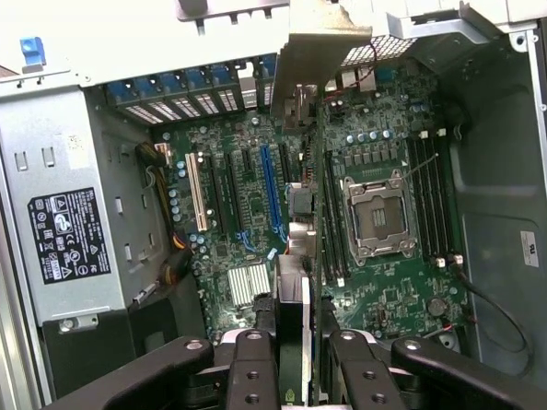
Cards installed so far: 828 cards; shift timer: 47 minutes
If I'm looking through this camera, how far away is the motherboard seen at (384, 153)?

40.3 cm.

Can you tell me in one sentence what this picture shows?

A black gripper reaches into an open computer case, with a card held upright over a green circuit board.

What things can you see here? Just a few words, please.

Computer case, motherboard, processor socket, heatsink, cables, label, gripper

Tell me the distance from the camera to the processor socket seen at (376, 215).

40.7 cm.

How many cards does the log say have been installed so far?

The log says 828 cards have been installed so far.

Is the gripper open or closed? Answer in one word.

Closed

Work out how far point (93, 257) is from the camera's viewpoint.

26.2 cm.

